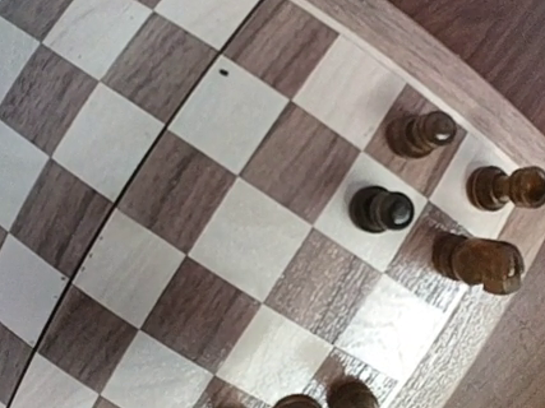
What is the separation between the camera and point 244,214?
139 millimetres

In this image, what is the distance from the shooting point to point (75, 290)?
5.29 inches

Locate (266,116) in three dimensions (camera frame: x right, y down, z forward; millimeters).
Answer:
(-2, -29, 140)

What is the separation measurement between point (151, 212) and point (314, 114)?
6.3cm

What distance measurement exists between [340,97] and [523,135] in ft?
0.253

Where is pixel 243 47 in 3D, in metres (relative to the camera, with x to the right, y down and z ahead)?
(-0.010, -0.053, 0.139)

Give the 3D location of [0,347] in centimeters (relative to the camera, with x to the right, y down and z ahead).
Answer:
(-10.1, 5.2, 13.1)

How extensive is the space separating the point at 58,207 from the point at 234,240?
61mm

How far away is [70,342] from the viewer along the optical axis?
0.440 ft

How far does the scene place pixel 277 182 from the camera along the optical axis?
140 mm

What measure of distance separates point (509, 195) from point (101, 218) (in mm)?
134

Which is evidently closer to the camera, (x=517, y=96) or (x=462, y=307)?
(x=462, y=307)

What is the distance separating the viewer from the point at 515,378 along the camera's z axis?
175mm

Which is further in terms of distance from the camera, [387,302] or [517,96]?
[517,96]

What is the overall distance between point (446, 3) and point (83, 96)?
0.158 m

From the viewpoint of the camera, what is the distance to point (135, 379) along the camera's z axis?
0.447 feet

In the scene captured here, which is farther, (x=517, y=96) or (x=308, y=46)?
(x=517, y=96)

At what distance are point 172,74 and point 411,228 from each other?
97 mm

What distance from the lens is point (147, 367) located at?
0.448 ft

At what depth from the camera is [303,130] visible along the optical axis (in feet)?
0.462

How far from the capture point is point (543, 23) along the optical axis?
0.177m
